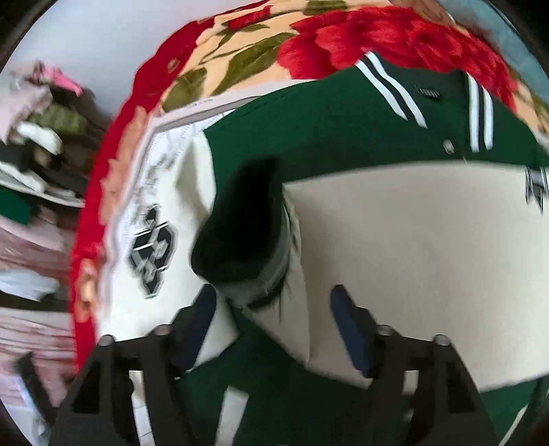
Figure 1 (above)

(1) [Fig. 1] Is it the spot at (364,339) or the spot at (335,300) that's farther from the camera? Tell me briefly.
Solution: The farther one is the spot at (335,300).
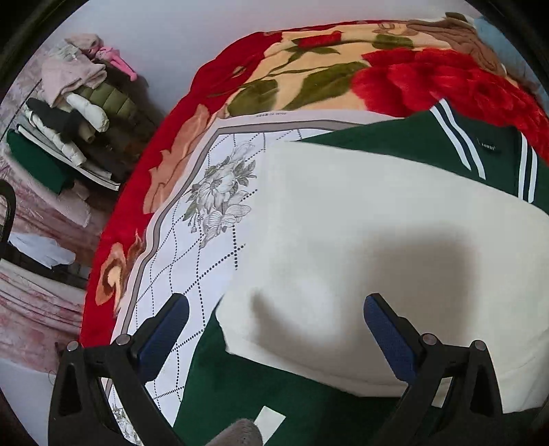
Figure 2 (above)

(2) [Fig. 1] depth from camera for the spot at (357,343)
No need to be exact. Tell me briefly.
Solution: Approximately 7 cm.
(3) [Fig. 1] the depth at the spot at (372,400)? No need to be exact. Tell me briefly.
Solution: The spot at (372,400) sits about 4 cm away.
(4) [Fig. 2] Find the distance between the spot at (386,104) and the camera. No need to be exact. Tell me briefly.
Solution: 21 cm from the camera.
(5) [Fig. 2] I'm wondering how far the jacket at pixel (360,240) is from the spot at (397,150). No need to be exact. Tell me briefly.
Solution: approx 10 cm
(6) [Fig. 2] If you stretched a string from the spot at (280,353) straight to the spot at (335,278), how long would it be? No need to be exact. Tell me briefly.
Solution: It's about 7 cm.
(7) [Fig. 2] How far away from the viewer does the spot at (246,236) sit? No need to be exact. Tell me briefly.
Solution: About 20 cm.
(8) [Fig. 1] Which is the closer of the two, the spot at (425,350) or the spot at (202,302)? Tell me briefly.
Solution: That would be the spot at (425,350).
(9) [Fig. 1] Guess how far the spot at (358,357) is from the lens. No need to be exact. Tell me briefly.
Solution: About 7 cm from the camera.
